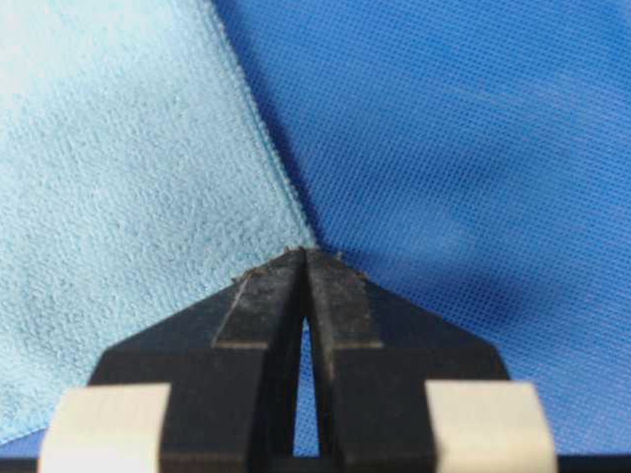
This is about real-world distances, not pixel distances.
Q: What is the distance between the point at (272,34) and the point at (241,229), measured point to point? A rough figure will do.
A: 5 cm
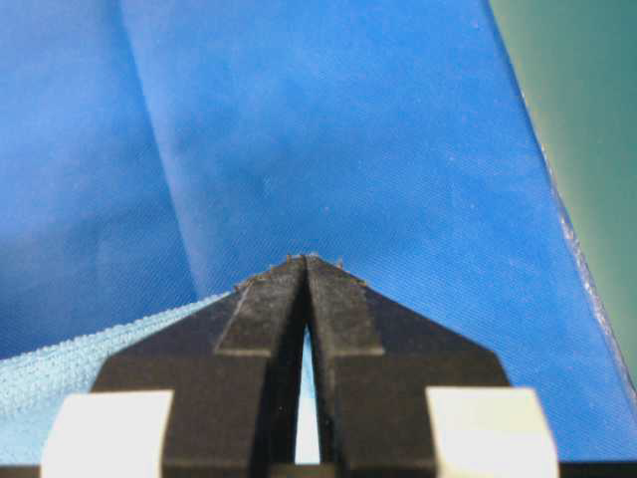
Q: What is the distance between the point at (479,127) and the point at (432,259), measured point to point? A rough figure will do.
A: 7 cm
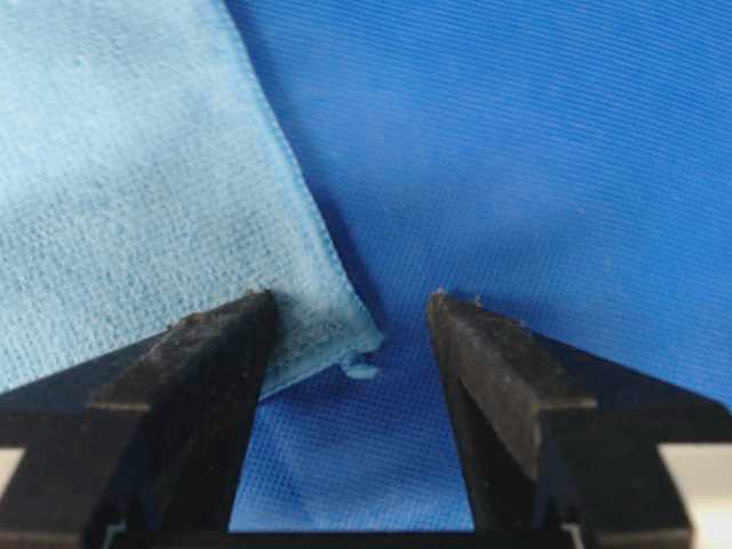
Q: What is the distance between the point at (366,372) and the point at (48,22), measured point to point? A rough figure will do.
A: 10 cm
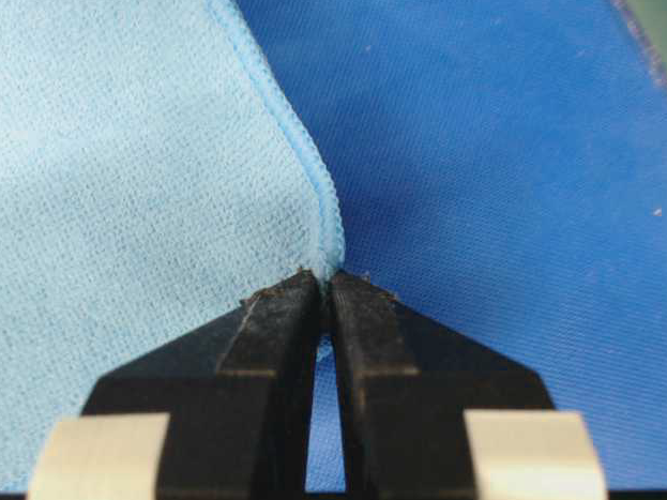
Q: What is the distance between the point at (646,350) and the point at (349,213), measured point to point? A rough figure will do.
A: 9 cm
